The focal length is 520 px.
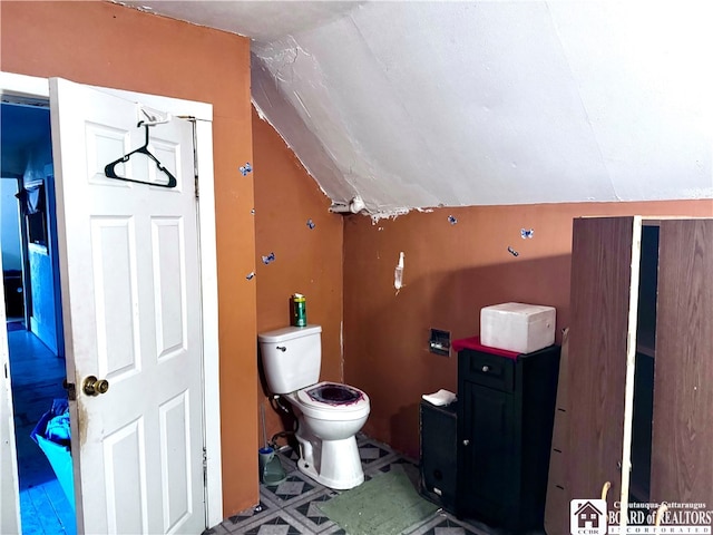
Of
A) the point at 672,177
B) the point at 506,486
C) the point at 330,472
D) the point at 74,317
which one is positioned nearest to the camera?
the point at 74,317

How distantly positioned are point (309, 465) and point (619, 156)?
2.24 meters

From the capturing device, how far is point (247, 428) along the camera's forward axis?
8.34ft

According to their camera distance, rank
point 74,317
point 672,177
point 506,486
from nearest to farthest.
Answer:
point 74,317
point 672,177
point 506,486

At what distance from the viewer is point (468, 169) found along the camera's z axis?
2479 millimetres

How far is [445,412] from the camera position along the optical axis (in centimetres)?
250

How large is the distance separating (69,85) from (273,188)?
155 centimetres

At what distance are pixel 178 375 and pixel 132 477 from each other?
42 centimetres

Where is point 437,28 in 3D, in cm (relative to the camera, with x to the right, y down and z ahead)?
(30, -87, 189)

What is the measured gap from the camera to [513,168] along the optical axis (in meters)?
2.32

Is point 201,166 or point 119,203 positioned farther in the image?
point 201,166

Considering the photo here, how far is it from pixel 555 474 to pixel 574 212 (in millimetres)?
1179

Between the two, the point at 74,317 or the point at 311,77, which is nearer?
the point at 74,317

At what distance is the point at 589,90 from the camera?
179cm

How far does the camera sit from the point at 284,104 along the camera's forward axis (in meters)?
2.85

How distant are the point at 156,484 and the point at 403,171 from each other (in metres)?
1.85

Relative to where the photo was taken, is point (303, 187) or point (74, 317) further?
point (303, 187)

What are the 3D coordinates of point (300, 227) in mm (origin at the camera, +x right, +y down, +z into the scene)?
(-353, -248, 3244)

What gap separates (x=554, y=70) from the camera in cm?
180

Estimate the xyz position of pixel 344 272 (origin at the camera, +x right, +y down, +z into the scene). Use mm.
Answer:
(-79, 34, 3508)

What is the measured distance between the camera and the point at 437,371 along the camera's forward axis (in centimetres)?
296

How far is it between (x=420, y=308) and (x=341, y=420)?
2.60ft

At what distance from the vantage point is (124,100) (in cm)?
181
